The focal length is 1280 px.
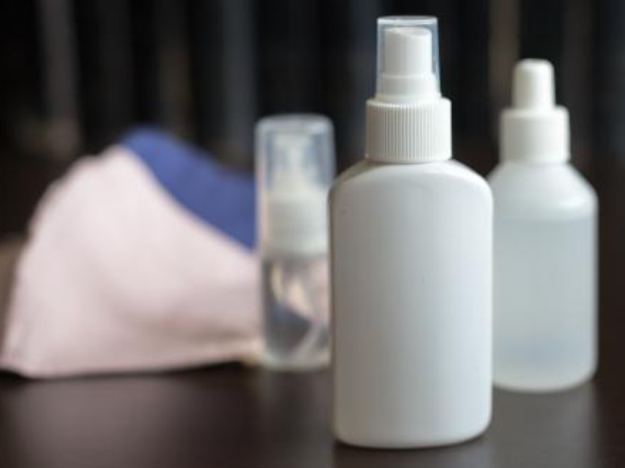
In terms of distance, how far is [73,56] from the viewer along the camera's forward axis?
1.41 m

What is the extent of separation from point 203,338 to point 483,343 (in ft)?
0.59

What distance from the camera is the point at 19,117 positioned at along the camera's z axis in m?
1.42

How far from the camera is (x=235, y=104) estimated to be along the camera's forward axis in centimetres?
134

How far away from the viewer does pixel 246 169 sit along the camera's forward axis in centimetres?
107

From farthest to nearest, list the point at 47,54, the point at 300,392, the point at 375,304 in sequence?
the point at 47,54 > the point at 300,392 > the point at 375,304

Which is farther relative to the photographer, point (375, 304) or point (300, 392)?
point (300, 392)

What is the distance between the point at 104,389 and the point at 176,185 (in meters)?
0.23

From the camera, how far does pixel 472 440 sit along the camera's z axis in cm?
53

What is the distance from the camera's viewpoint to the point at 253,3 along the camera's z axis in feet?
4.38

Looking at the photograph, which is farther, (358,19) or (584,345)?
(358,19)

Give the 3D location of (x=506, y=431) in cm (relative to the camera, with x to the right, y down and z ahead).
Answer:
(8, 8, 54)

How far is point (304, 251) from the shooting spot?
622mm

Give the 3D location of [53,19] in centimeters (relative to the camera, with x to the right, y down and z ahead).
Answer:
(-28, -24, 140)

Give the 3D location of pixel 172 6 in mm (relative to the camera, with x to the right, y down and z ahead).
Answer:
(-148, -241, 1349)

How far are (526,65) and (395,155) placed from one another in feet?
0.34

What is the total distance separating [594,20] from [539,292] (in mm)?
685

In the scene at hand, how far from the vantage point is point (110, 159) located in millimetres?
775

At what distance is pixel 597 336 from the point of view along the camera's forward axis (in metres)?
0.65

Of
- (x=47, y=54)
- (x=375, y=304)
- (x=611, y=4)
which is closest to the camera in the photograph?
(x=375, y=304)

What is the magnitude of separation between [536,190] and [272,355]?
16 centimetres

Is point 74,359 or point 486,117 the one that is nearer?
point 74,359

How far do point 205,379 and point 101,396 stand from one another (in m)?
0.05
